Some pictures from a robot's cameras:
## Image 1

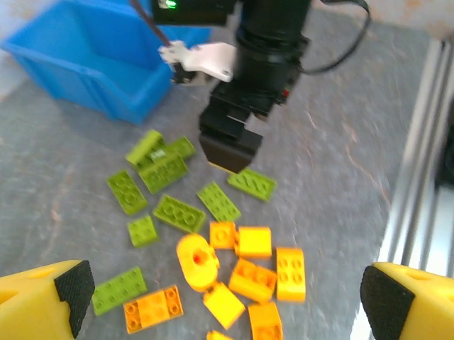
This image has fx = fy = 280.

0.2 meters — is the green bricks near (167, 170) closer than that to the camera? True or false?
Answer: False
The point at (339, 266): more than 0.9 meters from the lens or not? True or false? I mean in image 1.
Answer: False
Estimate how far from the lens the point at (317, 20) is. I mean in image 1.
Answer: About 0.609 meters
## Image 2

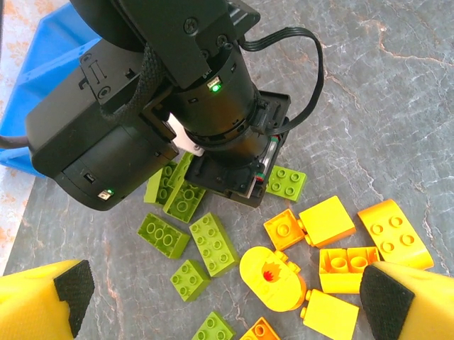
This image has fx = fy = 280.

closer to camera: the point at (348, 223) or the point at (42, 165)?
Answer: The point at (42, 165)
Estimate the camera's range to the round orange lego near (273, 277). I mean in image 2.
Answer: About 0.252 meters
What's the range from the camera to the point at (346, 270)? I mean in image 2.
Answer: About 0.234 meters
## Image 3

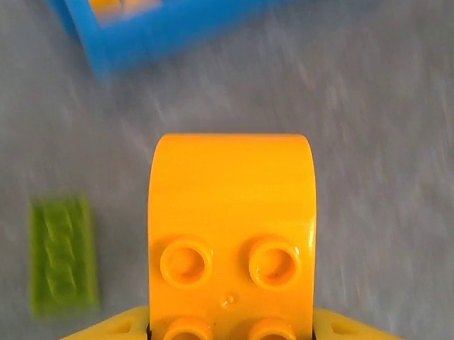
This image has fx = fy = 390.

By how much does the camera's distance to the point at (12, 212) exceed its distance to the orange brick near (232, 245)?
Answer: About 0.170 meters
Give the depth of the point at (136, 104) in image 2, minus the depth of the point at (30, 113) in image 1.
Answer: -0.375 meters
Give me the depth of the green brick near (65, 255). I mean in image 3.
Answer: About 0.215 meters
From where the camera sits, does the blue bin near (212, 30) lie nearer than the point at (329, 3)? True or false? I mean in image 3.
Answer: True
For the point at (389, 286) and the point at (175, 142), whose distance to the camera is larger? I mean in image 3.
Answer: The point at (389, 286)
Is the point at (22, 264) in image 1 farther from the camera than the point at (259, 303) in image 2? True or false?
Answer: True
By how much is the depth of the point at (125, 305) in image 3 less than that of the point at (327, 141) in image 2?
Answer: 0.081 meters
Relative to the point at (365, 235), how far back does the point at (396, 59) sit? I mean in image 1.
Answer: About 0.166 meters
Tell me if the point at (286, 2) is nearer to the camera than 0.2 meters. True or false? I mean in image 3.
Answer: False
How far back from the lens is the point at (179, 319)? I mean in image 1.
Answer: About 0.327 meters
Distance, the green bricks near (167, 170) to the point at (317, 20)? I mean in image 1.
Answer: About 0.484 meters
